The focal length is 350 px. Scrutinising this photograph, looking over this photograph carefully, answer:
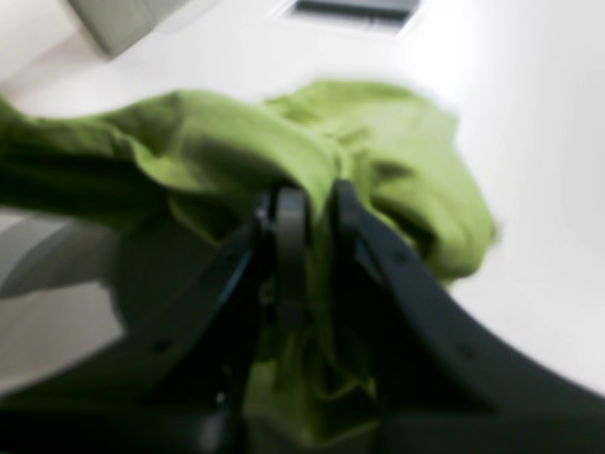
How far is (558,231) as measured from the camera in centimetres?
25.1

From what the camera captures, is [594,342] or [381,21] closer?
[594,342]

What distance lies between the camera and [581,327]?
0.213m

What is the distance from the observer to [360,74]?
1.311 feet

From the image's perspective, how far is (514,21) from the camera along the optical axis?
1.352 feet

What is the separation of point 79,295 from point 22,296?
0.061 m

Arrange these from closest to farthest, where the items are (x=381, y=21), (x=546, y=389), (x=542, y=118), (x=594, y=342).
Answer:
(x=546, y=389) < (x=594, y=342) < (x=542, y=118) < (x=381, y=21)

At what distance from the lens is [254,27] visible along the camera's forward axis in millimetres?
504

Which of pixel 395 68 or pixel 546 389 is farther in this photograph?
pixel 395 68

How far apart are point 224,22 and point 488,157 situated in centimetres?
43.9

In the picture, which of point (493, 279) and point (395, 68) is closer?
point (493, 279)

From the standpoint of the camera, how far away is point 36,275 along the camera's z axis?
1.063 ft

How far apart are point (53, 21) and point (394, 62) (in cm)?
65.2

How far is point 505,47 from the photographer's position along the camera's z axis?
1.261ft

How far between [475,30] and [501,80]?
103mm

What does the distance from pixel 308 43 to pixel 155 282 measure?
0.362m

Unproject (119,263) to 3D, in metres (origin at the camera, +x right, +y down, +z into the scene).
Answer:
(-0.155, 0.031, 0.296)

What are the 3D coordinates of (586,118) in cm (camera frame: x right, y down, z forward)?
(25.9, -9.9, 30.6)

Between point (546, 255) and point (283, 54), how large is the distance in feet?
1.241

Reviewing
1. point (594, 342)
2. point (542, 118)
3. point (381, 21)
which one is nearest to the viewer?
point (594, 342)

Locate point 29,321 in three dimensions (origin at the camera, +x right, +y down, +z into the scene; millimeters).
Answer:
(-231, 80, 296)

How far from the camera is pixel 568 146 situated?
0.959ft

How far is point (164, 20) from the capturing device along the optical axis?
56.9 cm
